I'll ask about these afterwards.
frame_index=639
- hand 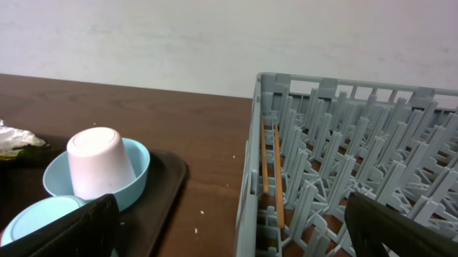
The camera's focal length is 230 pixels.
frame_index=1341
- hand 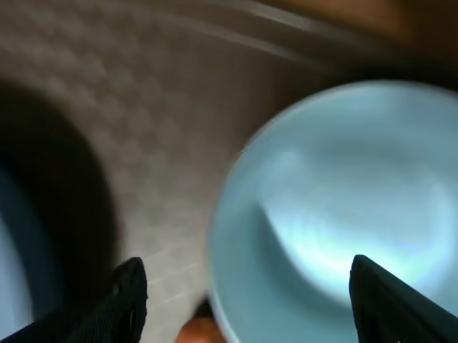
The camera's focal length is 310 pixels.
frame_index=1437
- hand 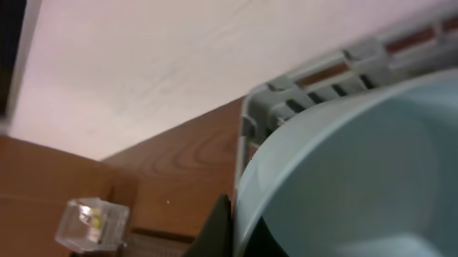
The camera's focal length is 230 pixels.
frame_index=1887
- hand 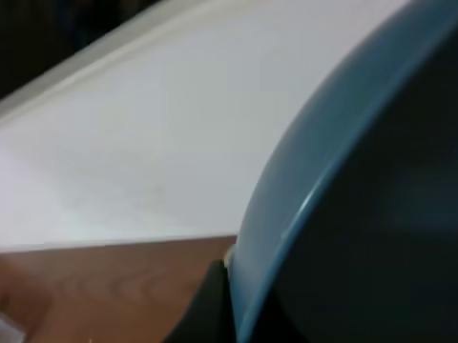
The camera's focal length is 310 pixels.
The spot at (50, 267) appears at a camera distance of 32.1 inches.
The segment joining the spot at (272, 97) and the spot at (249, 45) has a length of 2.5 inches.
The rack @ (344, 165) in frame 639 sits 10.7 inches from the camera.
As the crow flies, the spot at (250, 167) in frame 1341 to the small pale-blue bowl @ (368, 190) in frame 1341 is 2.3 inches.
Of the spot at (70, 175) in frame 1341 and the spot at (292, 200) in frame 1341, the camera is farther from the spot at (70, 175) in frame 1341.
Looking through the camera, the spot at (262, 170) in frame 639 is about 13.4 inches away.
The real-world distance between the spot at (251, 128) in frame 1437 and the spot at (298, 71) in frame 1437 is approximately 3.6 inches.
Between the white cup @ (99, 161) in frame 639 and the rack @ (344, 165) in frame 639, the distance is 10.8 inches.
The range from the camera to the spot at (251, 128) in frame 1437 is 12.0 inches.
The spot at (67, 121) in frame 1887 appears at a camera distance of 18.6 inches.
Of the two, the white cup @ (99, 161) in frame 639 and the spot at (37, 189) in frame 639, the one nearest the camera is the white cup @ (99, 161) in frame 639.
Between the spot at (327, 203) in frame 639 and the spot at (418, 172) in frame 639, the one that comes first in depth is the spot at (327, 203) in frame 639.
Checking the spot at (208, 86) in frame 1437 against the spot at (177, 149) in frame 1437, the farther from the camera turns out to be the spot at (177, 149) in frame 1437.
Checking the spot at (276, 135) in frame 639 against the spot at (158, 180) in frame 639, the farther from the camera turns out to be the spot at (276, 135) in frame 639.
